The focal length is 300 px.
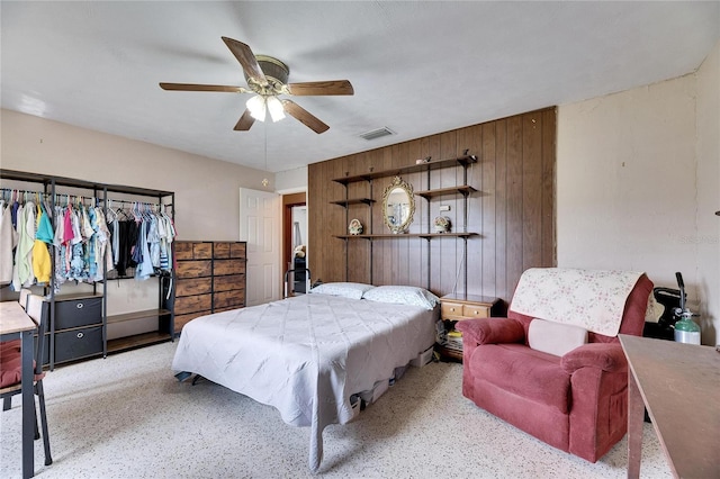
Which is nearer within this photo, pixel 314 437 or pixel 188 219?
pixel 314 437

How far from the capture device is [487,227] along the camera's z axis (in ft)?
10.9

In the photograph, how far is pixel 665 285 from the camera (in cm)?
246

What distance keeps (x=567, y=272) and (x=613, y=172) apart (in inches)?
41.0

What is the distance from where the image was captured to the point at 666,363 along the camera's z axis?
1.19 metres

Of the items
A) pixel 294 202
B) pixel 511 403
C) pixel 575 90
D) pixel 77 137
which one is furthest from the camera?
pixel 294 202

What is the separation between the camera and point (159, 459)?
1735 mm

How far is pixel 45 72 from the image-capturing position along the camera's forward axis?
232 centimetres

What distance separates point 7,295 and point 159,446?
2.65m

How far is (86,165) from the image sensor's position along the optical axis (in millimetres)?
3479

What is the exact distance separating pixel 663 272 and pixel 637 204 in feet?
1.96

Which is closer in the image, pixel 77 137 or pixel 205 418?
pixel 205 418

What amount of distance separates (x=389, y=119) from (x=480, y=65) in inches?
45.4

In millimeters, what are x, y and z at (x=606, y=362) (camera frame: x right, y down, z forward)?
(1346, 672, 1639)

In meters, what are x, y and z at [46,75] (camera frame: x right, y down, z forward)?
(-2.47, -1.29, 2.37)

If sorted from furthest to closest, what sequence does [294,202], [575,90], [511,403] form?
[294,202] → [575,90] → [511,403]

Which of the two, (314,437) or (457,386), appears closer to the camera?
(314,437)

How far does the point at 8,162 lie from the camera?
3.01 m

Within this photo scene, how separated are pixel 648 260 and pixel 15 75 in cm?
535

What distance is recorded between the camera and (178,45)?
198cm

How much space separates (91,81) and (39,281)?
199 centimetres

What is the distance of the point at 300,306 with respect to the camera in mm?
3113

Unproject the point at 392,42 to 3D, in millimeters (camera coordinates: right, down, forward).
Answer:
(211, -1298, 1976)
